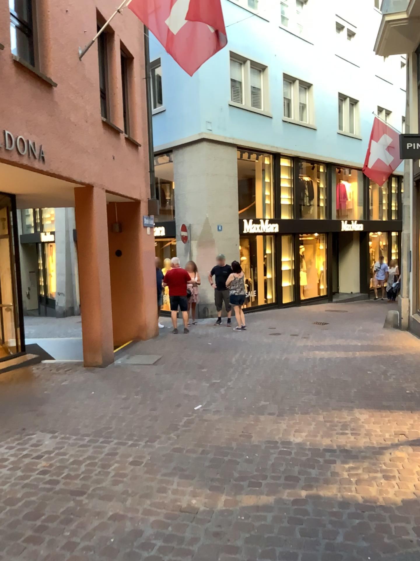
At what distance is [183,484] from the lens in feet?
9.54

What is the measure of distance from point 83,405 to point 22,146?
2.63 metres

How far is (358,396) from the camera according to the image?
191 inches

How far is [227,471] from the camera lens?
3.11 meters

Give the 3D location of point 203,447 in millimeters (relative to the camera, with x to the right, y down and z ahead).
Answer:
(-43, 1314, 3562)

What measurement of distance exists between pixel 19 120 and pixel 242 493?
397cm

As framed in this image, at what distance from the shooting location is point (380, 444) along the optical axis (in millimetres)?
3516

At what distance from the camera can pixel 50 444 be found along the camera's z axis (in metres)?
3.52

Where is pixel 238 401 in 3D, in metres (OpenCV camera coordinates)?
(0.30, 1.31, 4.84)

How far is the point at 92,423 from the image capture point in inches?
161

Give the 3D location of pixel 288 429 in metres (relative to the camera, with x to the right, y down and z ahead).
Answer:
(0.67, 1.30, 3.94)

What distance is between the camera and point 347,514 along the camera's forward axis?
2502 mm

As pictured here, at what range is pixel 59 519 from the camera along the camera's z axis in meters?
2.45

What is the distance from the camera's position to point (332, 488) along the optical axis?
282 centimetres

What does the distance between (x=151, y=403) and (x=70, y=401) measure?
0.82 metres
